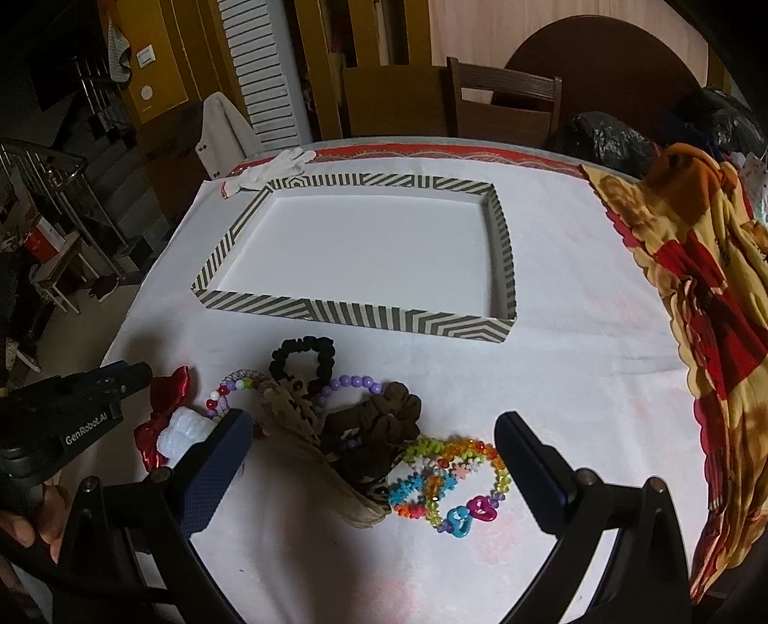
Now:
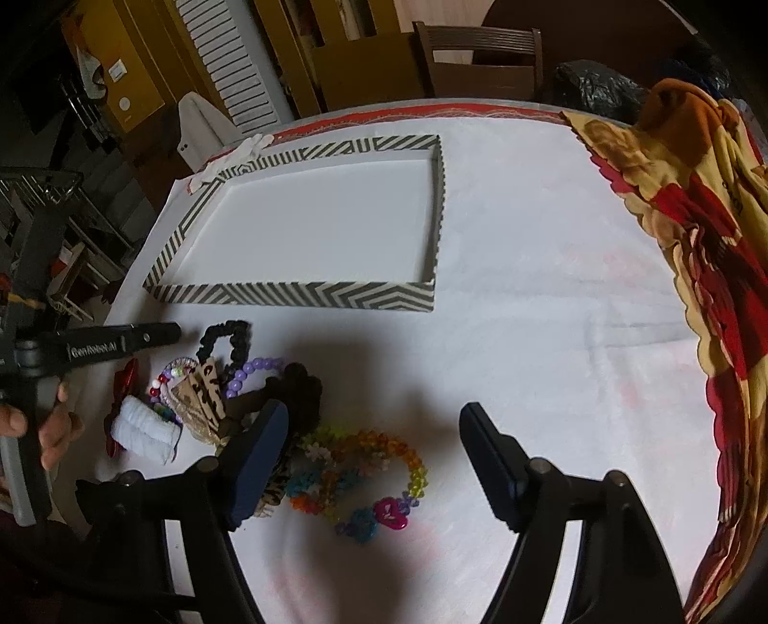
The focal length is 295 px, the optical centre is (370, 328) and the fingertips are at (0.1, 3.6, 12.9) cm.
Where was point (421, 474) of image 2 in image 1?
[505, 473]
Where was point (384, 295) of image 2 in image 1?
[472, 327]
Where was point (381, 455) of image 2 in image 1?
[476, 460]
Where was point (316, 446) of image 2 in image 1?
[419, 456]
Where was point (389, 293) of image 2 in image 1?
[476, 326]
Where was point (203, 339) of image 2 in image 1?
[275, 353]
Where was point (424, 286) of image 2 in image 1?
[507, 322]
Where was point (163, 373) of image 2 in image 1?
[224, 384]
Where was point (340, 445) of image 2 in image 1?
[441, 454]
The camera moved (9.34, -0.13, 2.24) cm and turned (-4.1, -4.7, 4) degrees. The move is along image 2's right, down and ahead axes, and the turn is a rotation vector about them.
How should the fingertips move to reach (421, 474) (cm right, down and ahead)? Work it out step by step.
Match in image 1: (505, 473)
Lens distortion: too large to triangulate
Depth: about 16.5 cm
Right of the camera: about 3.2 cm
Down from the camera: about 9.1 cm
From the fingertips = (right, down, depth) - fingertips = (3.2, 9.1, 16.5) - (0.1, 3.6, 12.9) = (3.1, 5.5, 3.6) cm
Would closing now pinch that exact spot? no
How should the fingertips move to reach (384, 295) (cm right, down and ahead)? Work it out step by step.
Match in image 1: (472, 327)
Lens distortion: small
Corrected for the turn = (472, 327) rotated by (4.1, 4.7, -4) degrees = (499, 297)
Disparity in x = 499 - 384 = 115 px
Pixels from centre = 499 - 370 = 129 px
Depth = (focal length * move right - pixels from centre * move ahead) / disparity = (295 * 9.34 - 129 * 2.24) / 115 = (2755.3 - 288.96) / 115 = 2466.34 / 115 = 21.4 cm
Right of the camera = (x - centre x) * depth / focal length = (384 - 370) * 21.4 / 295 = 1.0 cm
Down from the camera = (y - centre y) * depth / focal length = (295 - 328) * 21.4 / 295 = -2.4 cm
From the fingertips = (right, down, depth) - fingertips = (1.0, -2.4, 21.4) - (0.1, 3.6, 12.9) = (0.9, -6.0, 8.5) cm
Would closing now pinch that exact spot? no
